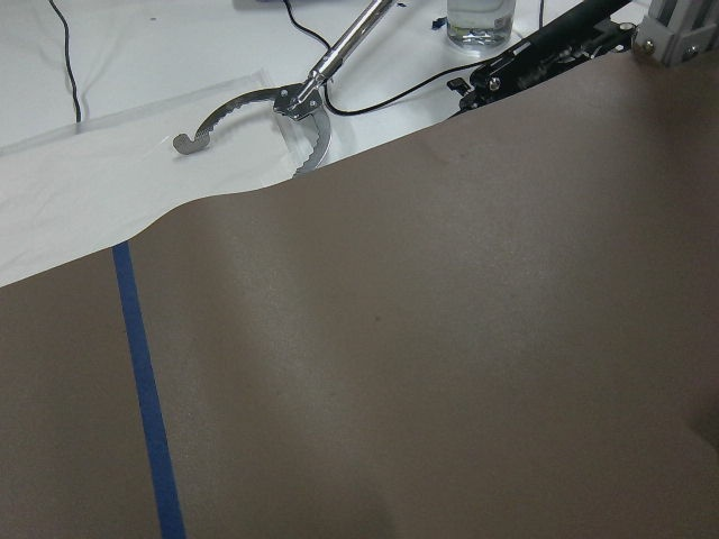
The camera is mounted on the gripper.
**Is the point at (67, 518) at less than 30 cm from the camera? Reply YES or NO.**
YES

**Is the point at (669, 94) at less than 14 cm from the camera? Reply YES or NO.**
NO

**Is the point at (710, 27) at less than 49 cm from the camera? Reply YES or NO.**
YES

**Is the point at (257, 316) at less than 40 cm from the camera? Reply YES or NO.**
YES

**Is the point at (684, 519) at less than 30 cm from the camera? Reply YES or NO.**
YES

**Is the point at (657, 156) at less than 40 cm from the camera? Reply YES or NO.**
YES

